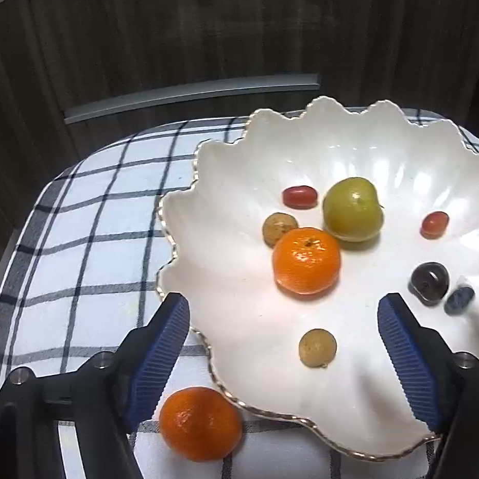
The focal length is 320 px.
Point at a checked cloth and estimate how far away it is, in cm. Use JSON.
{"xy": [90, 251], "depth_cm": 23.8}
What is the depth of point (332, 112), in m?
0.282
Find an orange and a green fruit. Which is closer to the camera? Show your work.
Orange: pixel (305, 256), depth ≈ 19.4 cm
Green fruit: pixel (354, 216), depth ≈ 21.6 cm
Compare the depths: 19.4 < 21.6
Answer: orange
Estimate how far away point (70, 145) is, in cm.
62.8
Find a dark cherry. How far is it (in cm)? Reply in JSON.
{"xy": [431, 279], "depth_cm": 19.4}
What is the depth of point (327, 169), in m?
0.286
